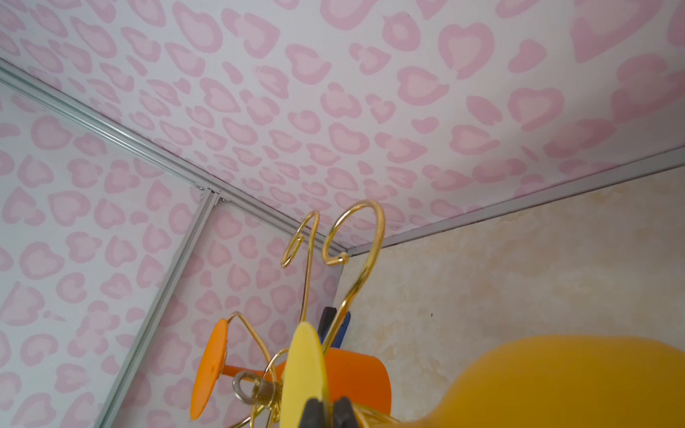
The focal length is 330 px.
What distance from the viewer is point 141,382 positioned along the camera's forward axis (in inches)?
26.81

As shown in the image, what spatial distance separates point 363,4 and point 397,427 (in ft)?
1.247

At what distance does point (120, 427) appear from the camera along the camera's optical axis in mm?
646

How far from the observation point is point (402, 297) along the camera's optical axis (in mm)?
651

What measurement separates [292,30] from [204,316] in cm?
62.7

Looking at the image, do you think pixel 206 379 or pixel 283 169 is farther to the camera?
pixel 283 169

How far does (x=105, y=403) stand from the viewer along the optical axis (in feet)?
2.065

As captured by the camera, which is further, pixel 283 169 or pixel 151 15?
pixel 283 169

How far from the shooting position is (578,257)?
0.415m

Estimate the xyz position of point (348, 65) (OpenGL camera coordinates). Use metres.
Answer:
(0.006, 0.180, -0.444)

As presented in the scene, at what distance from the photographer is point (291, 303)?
89.1 centimetres

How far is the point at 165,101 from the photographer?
63.1 cm

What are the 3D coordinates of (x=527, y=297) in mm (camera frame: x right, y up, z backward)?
(239, -104, -444)

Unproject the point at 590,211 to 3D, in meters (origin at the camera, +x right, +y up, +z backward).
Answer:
(0.303, 0.002, -0.428)

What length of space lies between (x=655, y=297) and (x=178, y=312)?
0.811 metres

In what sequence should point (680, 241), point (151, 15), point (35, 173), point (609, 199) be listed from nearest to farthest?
point (680, 241) < point (609, 199) < point (151, 15) < point (35, 173)

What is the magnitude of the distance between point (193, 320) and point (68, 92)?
0.536 meters

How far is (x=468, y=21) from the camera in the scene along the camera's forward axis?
0.354 m

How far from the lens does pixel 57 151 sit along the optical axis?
69.1cm

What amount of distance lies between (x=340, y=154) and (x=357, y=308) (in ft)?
1.130

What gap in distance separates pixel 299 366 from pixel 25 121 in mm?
888

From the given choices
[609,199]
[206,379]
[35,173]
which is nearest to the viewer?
[206,379]

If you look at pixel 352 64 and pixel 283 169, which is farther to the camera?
pixel 283 169
